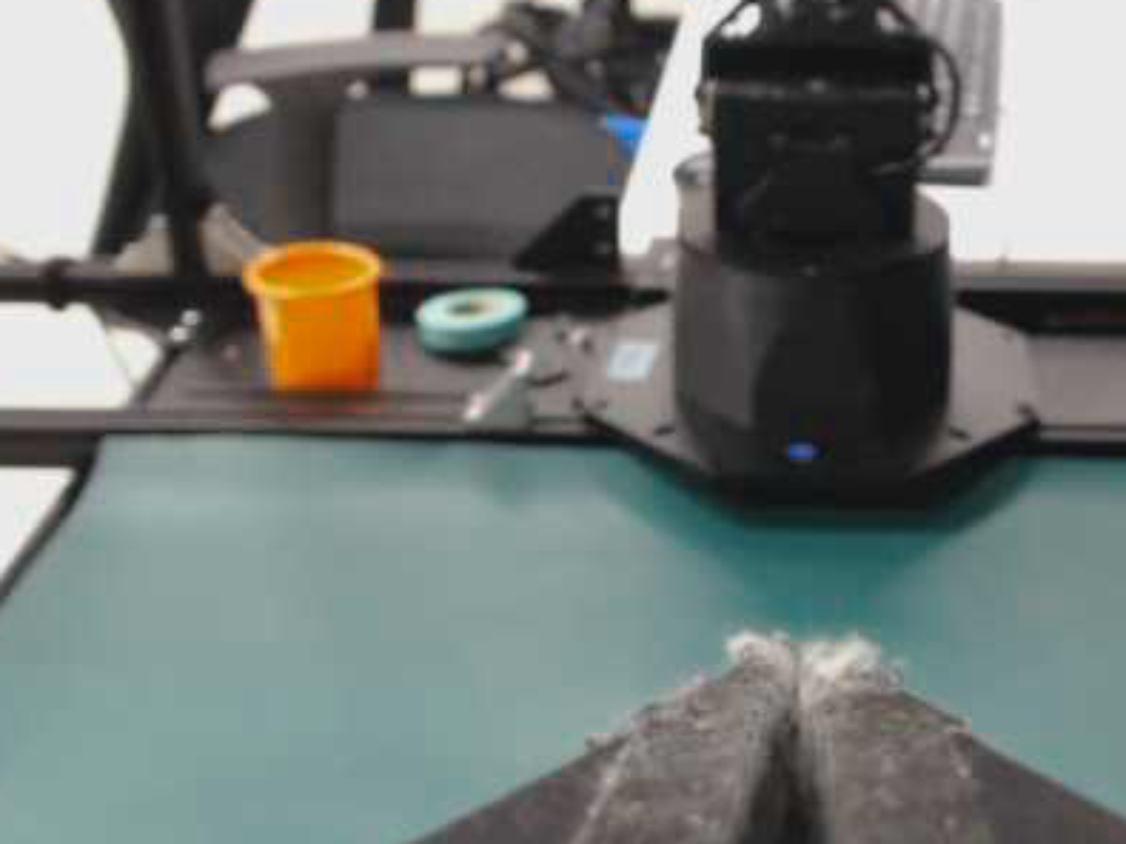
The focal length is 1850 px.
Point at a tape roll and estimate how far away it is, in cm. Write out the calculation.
Position in the image: (471, 320)
Endpoints: (417, 320), (525, 320)
Size in the image = 525 - 417 = 108 px
Real size: about 5.3 cm
Distance = focal length * real size / size in the image = 1850 * 5.3 / 108 = 90.8 cm
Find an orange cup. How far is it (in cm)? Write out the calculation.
Position in the image: (317, 315)
Endpoints: (257, 317), (380, 317)
Size in the image = 380 - 257 = 123 px
Real size: about 5.7 cm
Distance = focal length * real size / size in the image = 1850 * 5.7 / 123 = 85.7 cm
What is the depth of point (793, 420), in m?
0.774
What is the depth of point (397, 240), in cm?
167.0
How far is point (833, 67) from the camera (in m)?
0.683
